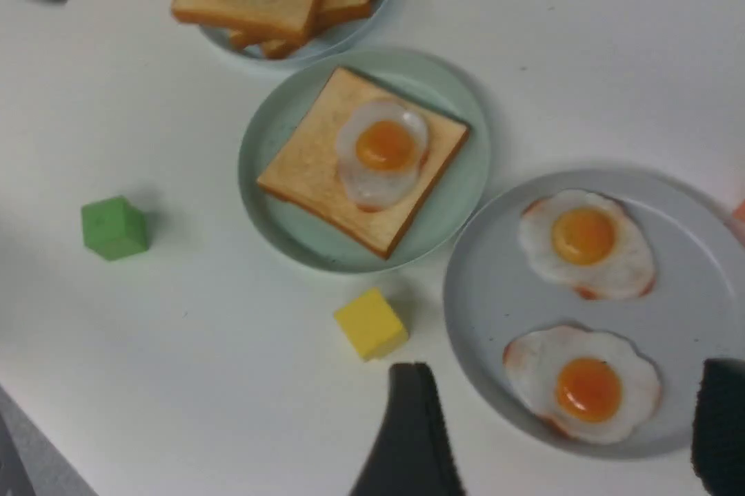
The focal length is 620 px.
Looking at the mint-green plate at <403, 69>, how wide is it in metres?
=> 0.19
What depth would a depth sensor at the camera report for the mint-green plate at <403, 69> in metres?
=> 0.49
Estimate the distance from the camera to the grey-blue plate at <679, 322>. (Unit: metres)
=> 0.39
